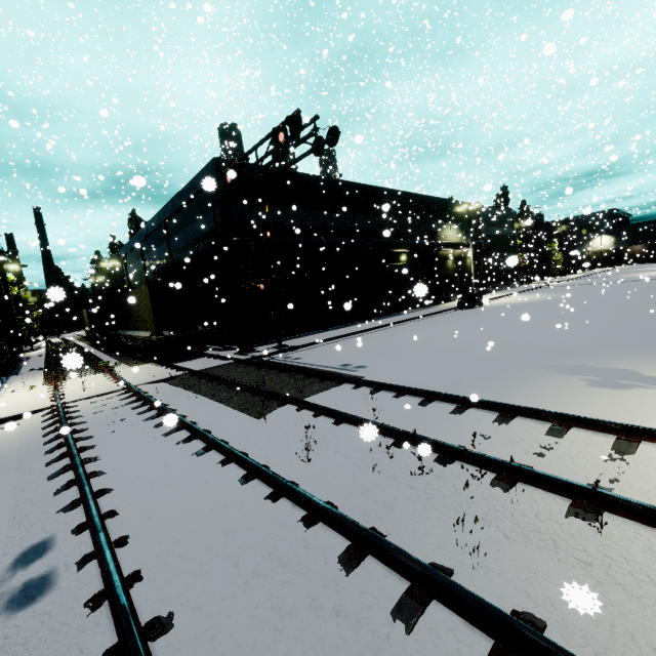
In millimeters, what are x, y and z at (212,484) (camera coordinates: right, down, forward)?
(-1843, 2498, 5242)

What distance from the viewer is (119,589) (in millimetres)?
3145

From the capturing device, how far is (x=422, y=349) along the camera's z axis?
14.4 m

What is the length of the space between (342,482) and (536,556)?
7.97 feet

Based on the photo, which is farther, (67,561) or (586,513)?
(67,561)

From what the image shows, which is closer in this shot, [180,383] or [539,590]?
[539,590]

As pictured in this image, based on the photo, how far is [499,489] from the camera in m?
4.23

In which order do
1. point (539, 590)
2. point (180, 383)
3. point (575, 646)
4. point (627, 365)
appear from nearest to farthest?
point (575, 646) → point (539, 590) → point (627, 365) → point (180, 383)

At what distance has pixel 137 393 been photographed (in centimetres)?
1121

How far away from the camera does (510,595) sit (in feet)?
9.26

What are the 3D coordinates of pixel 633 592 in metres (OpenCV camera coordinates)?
(2.60, 2.25, 2.79)

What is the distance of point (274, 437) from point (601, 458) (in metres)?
5.48

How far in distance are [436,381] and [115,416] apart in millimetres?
9271

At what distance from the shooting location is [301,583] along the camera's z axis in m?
3.23

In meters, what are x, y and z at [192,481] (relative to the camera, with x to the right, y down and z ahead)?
(-2.23, 2.52, 5.39)

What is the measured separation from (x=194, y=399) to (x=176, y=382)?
10.2 feet

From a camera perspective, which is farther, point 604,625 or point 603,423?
point 603,423

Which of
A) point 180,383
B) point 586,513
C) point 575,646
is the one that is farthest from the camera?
point 180,383

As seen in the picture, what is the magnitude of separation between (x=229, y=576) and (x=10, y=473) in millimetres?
6702

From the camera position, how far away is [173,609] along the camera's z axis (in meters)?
3.10

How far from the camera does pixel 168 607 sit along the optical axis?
312 cm

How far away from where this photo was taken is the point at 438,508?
4.11 metres

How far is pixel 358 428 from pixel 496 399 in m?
3.43
